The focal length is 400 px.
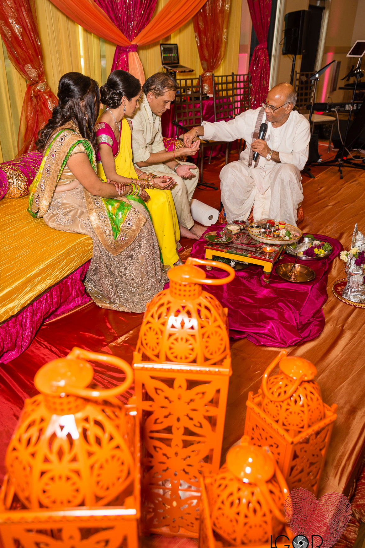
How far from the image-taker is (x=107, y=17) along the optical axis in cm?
387

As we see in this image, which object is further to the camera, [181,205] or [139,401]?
[181,205]

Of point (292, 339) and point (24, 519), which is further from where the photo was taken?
point (292, 339)

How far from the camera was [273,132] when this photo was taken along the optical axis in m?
3.35

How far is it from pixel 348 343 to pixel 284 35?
5742 millimetres

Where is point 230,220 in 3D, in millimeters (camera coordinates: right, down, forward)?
(423, -466, 3526)

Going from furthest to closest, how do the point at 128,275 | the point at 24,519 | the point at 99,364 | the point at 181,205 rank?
the point at 181,205
the point at 128,275
the point at 99,364
the point at 24,519

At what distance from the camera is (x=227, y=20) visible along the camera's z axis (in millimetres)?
5699

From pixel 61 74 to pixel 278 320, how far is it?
3.10 m

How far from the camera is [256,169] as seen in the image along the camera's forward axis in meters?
3.38

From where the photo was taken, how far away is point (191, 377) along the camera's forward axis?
1010mm

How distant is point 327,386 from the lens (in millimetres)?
1881

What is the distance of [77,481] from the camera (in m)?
0.70

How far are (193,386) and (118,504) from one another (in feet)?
4.05

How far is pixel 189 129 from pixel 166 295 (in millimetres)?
4059

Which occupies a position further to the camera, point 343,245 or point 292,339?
point 343,245

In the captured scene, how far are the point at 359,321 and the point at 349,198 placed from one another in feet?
8.13

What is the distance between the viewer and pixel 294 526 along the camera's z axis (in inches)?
36.5

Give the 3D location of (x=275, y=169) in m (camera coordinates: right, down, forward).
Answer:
(0.76, -0.85, 3.29)

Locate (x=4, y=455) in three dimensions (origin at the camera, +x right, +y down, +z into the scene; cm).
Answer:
(-66, 67, 149)

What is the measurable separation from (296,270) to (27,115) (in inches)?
101

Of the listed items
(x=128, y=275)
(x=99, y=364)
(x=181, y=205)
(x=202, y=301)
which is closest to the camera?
(x=202, y=301)

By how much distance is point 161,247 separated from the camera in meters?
2.77
